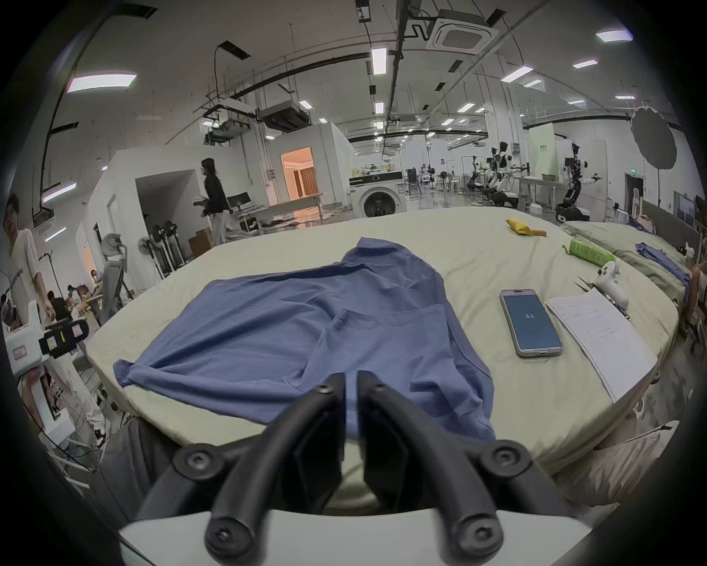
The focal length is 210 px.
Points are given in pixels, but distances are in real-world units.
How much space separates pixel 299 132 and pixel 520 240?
7683 mm

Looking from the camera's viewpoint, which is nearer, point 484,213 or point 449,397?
point 449,397

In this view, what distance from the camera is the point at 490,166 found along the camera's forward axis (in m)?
4.54

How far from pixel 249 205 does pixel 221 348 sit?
272.19 inches

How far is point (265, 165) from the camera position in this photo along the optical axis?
5.99 metres

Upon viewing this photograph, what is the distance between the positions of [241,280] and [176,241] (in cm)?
454.7

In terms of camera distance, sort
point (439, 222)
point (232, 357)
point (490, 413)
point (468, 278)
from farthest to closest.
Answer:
point (439, 222) → point (468, 278) → point (232, 357) → point (490, 413)

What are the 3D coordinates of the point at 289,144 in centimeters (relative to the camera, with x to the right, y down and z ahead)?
(-224.2, -481.8, 602.2)

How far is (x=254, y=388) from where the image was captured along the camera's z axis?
0.22 meters

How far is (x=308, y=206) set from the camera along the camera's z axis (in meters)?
2.16

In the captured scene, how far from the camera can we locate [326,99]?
6.43m

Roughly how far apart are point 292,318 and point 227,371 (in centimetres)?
14.9

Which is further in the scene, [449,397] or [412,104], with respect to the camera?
[412,104]

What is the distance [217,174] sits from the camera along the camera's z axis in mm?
4821

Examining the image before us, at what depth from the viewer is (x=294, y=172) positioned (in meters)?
7.01

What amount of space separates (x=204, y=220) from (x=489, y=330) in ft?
20.86

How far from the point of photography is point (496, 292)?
0.33 metres

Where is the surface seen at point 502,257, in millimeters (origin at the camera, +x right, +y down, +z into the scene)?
(372, -65, 437)

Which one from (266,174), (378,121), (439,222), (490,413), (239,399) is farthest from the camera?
(378,121)

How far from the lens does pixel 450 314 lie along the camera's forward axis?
291 millimetres

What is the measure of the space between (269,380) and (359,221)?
3.093ft

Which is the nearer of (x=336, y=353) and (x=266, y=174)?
(x=336, y=353)

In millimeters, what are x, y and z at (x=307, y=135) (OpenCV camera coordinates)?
(-1578, -5032, 5842)
